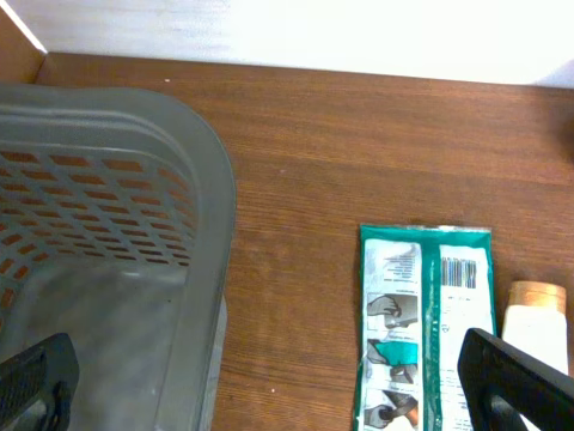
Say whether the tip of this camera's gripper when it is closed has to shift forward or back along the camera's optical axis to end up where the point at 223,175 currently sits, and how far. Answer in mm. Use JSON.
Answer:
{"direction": "forward", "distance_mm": 79}

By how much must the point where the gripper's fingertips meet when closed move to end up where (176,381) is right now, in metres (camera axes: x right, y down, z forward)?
(-0.036, 0.027, 0.045)

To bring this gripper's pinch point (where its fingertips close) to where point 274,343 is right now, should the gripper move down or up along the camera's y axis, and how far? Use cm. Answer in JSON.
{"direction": "down", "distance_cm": 10.4}

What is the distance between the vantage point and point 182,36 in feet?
1.77

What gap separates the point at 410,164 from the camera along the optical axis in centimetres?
50.1

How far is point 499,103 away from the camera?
0.53 m

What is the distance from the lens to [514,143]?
50.9 centimetres

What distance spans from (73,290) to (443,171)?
46.0 centimetres

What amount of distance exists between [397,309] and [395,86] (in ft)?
1.02

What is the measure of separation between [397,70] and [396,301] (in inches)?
12.82

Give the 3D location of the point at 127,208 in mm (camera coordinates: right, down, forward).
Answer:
(-122, -5, 291)

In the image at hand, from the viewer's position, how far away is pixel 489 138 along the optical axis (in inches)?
20.18

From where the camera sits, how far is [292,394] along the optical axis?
402 mm

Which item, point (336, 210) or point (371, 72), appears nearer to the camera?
point (336, 210)

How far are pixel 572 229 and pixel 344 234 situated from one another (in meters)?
0.26

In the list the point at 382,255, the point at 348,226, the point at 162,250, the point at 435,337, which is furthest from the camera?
the point at 348,226

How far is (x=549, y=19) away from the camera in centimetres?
45.2

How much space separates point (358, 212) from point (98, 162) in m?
0.32

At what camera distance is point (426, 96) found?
0.54 m

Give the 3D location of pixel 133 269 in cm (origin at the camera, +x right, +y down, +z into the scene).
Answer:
(-17.0, 6.0, 42.1)

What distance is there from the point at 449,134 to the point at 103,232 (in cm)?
43.3

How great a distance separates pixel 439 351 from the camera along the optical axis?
39.9 cm

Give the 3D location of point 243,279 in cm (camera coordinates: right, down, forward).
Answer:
(-5.1, 7.4, 44.9)

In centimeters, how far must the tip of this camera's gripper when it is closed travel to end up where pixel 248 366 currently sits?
34.4

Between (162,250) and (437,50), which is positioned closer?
(162,250)

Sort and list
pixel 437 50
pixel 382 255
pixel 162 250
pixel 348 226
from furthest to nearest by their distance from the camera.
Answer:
pixel 437 50
pixel 348 226
pixel 382 255
pixel 162 250

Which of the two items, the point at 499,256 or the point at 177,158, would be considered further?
the point at 499,256
